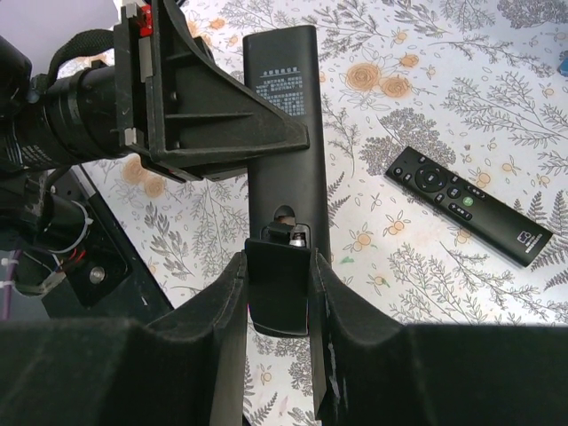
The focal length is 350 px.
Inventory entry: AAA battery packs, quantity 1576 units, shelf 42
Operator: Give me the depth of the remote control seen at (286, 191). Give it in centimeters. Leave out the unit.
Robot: 19.6
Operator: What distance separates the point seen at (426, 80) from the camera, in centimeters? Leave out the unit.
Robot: 38.9
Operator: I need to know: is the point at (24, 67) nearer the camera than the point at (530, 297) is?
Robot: yes
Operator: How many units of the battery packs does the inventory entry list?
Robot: The entry lists 1576 units.
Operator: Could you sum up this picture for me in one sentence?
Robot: A black gripper reaches over a long dark object with small printed text on it, while a black remote control lies to the right on a pale cloth patterned with plants and flowers.
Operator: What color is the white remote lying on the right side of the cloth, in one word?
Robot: Black
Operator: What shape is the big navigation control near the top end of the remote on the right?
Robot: A round ring
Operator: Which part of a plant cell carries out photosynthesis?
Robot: The chloroplast
